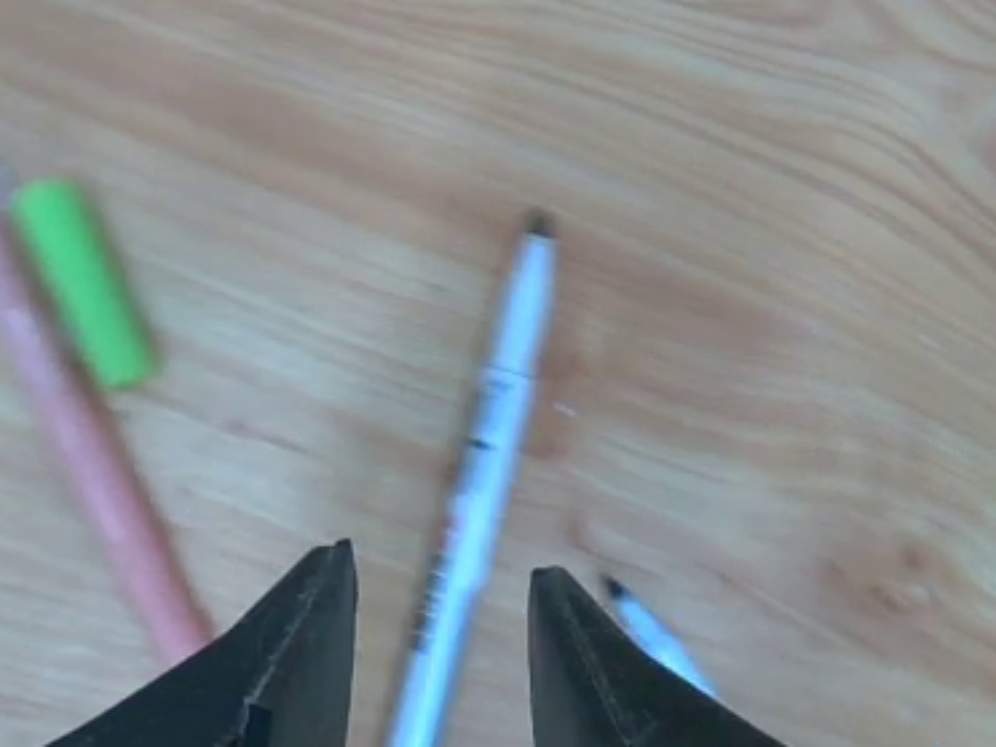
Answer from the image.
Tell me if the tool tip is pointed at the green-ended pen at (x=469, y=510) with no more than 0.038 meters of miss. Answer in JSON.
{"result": false}
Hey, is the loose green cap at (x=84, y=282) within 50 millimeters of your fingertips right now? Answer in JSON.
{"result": false}
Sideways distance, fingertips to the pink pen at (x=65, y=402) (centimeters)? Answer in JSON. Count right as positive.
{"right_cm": -7.7}
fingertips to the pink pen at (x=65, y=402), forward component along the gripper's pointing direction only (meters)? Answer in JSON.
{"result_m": 0.060}
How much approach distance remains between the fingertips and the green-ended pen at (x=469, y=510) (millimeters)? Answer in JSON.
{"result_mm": 49}
